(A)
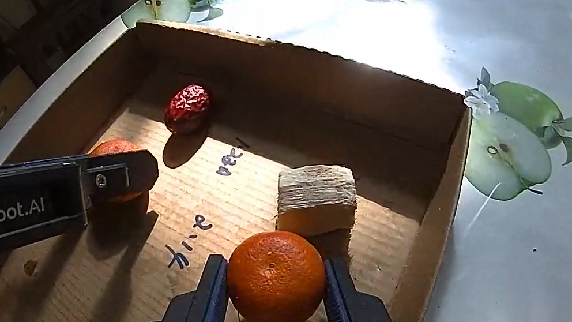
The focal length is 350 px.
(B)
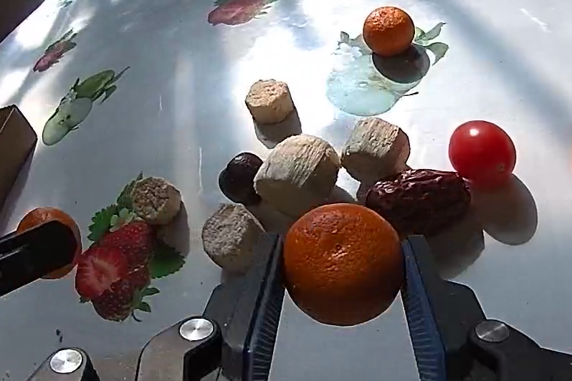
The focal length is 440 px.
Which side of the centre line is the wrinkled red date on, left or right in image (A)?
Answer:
left
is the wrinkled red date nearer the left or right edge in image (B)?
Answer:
right
